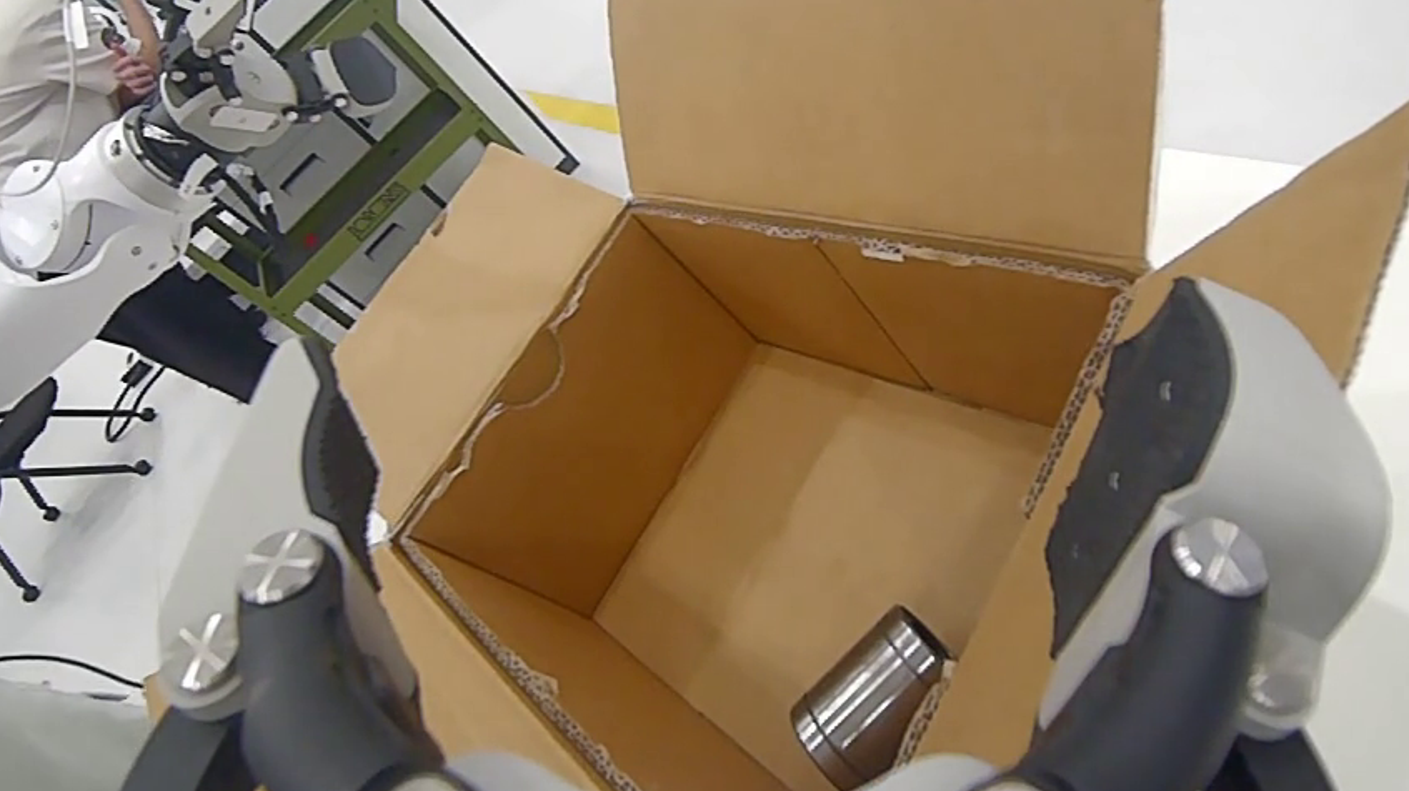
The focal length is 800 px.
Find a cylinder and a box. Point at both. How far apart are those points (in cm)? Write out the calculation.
Cylinder: pixel (871, 716), depth ≈ 33.6 cm
Box: pixel (783, 383), depth ≈ 53.7 cm
Gap across the image ≈ 12.5 cm
Depth gap = 53.7 - 33.6 = 20.1 cm
Straight-line distance = √(gap across the image² + depth gap²) = √(12.5² + 20.1²) = 23.7 cm
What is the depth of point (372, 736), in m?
0.07
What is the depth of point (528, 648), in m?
0.35
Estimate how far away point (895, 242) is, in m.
0.34
